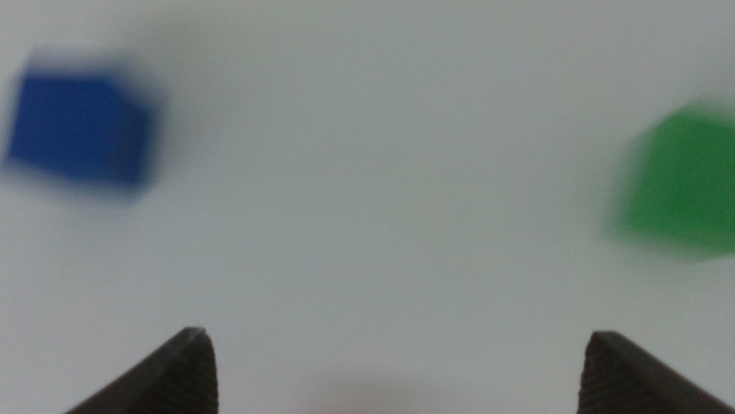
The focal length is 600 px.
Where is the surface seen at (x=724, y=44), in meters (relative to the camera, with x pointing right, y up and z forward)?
(0.187, 0.085, 0.316)

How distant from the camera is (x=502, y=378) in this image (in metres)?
0.301

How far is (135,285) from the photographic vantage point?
0.318 m

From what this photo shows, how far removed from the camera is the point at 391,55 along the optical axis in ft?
1.042

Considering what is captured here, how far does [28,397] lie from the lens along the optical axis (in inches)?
12.51

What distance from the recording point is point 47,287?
322mm

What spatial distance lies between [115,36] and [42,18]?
1.76 inches

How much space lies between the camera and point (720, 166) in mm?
257

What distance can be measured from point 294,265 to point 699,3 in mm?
251

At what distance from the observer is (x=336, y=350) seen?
0.306m

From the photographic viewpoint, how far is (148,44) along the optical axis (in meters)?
0.330

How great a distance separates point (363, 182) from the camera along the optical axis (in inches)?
12.30

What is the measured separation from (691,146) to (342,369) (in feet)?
0.628

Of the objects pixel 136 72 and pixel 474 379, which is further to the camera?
pixel 136 72

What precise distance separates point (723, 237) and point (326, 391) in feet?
0.641

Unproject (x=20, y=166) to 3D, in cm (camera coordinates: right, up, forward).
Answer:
(-15.7, 1.8, 27.5)

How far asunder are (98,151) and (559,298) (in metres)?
0.231

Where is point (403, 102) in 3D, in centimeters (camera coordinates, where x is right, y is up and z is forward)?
(1.9, 5.5, 31.5)

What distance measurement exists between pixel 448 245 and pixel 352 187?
0.057 m
